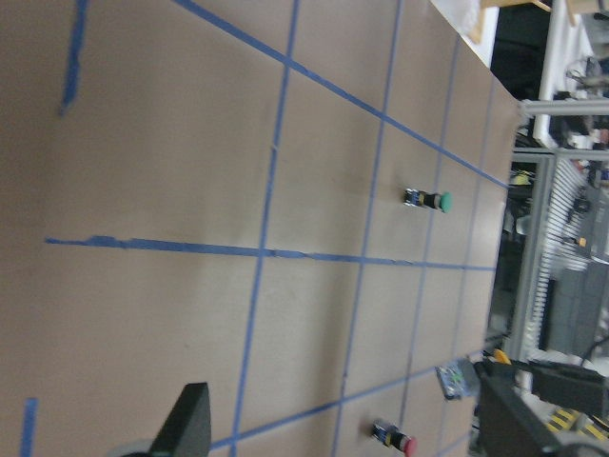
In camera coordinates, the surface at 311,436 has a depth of 570 mm.
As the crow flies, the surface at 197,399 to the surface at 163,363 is 335 mm.
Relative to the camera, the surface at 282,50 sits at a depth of 483 mm.
